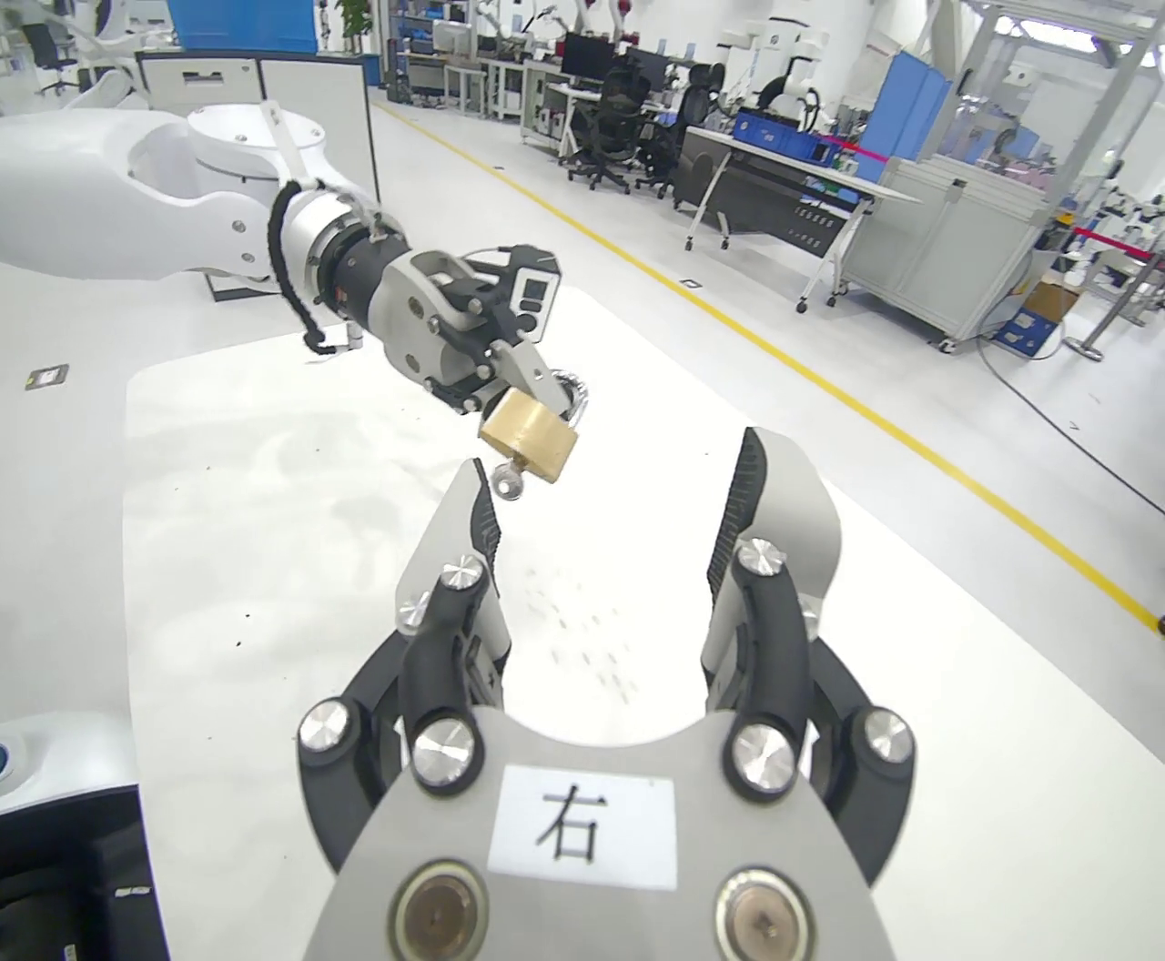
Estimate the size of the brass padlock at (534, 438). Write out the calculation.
True size ≈ 4.5 cm
Endpoints: (495, 408), (565, 462)
Apparent size = √((565 - 495)² + (462 - 408)²) = 88 px
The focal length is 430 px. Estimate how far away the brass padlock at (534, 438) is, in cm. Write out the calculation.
Depth = focal length · true size / apparent size = 430 · 4.5 / 88 = 22.0 cm
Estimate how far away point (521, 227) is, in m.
3.251
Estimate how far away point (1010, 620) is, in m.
1.267
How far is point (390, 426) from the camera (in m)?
0.448
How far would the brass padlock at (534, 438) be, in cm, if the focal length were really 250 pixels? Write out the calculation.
Depth = focal length · true size / apparent size = 250 · 4.5 / 88 = 12.8 cm
